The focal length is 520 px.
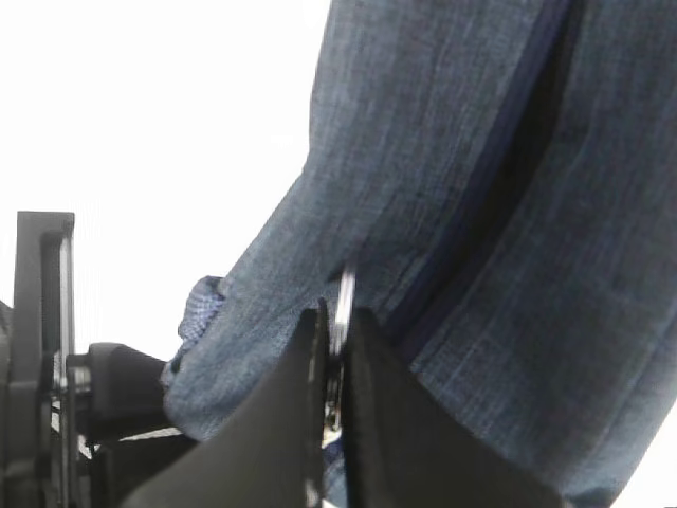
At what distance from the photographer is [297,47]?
0.320 meters

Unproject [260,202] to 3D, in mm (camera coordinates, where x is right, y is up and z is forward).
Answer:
(-55, 22, 353)

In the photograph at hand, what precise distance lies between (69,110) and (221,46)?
0.516ft

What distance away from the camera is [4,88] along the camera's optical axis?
445 mm

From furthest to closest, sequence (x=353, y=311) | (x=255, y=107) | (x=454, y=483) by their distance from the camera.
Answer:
(x=255, y=107) → (x=353, y=311) → (x=454, y=483)

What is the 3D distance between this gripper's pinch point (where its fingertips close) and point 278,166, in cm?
23.5

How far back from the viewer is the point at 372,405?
0.079 meters

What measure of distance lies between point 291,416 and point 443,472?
2.4 centimetres

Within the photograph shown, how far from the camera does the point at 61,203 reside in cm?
44.1

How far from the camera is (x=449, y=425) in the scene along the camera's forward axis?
0.074 meters

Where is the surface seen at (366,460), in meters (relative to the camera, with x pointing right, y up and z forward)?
(0.003, -0.029, 0.067)

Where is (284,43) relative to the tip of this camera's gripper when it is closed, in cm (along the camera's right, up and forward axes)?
(-3.4, 14.4, 20.2)

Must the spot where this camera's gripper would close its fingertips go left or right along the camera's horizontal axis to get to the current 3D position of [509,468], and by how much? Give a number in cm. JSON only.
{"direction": "right", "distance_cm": 2.2}

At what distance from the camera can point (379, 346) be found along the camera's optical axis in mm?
97

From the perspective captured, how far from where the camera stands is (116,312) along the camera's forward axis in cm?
43.8

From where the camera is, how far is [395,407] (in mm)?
78

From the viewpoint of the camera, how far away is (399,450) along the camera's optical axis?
6.7 centimetres

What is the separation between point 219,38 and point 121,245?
185mm

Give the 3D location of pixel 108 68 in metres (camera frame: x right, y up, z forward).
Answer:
(-0.173, 0.124, 0.389)

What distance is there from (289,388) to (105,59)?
1.247 feet

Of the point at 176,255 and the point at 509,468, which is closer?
the point at 509,468

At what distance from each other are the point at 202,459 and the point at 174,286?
35.6 cm

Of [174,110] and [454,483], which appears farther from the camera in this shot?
[174,110]

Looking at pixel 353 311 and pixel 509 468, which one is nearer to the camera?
pixel 509 468

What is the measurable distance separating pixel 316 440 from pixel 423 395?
0.020 metres

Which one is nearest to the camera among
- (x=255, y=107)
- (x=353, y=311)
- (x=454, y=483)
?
(x=454, y=483)

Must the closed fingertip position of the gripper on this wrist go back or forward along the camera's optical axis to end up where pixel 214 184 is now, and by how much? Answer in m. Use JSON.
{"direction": "forward", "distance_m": 0.246}
